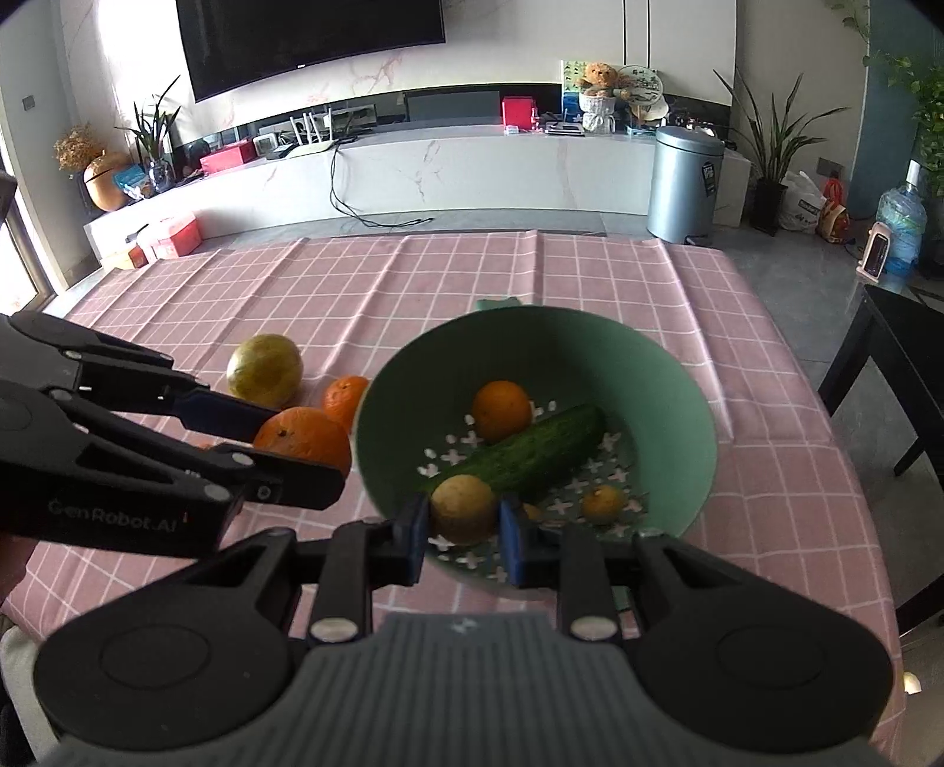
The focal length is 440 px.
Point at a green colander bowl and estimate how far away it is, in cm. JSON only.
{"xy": [678, 402], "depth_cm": 24.9}
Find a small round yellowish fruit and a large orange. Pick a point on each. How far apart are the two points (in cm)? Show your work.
Small round yellowish fruit: pixel (464, 508), depth ≈ 13.9 cm
Large orange: pixel (302, 440), depth ≈ 16.3 cm
Offset in the image plane ≈ 6.5 cm
Depth offset = 16.3 - 13.9 = 2.4 cm
Straight-line distance = √(offset in the image plane² + depth offset²) = √(6.5² + 2.4²) = 6.9 cm
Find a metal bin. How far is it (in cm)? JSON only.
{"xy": [684, 183], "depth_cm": 122.2}
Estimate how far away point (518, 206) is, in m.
1.63
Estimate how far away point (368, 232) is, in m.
1.60
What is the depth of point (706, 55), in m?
1.20
